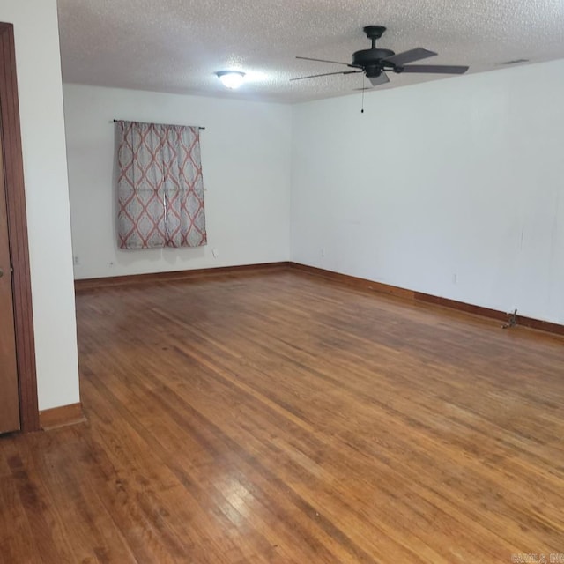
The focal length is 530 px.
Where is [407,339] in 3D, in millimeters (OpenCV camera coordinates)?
(1138, 523, 4828)

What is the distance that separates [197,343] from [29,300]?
187 centimetres

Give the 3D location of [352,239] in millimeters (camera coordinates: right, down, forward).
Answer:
(956, -583, 7270)

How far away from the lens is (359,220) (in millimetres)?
7113

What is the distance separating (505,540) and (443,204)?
4374mm

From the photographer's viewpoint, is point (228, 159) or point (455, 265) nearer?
point (455, 265)

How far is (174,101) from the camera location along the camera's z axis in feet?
23.5

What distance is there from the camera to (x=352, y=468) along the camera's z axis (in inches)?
104

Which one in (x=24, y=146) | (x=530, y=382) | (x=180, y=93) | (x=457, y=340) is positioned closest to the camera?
(x=24, y=146)

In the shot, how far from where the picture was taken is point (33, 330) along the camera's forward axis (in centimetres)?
297

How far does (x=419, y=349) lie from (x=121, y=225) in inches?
166

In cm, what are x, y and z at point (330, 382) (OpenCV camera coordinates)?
(35, 71, 377)

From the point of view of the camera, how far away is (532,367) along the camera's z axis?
4.16m

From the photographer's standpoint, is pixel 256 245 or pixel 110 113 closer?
pixel 110 113

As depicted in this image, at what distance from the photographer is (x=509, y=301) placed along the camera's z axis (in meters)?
5.40

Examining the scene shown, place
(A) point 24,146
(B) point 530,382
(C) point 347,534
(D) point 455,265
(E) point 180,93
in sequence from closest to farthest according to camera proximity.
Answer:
(C) point 347,534
(A) point 24,146
(B) point 530,382
(D) point 455,265
(E) point 180,93

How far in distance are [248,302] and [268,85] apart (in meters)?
2.56

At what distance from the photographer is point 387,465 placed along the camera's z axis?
2684 mm

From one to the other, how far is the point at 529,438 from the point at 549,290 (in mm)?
2487

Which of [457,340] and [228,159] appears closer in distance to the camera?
[457,340]

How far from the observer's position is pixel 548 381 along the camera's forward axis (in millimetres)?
3865

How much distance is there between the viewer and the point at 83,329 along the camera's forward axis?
503 cm

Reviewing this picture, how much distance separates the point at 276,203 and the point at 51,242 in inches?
218
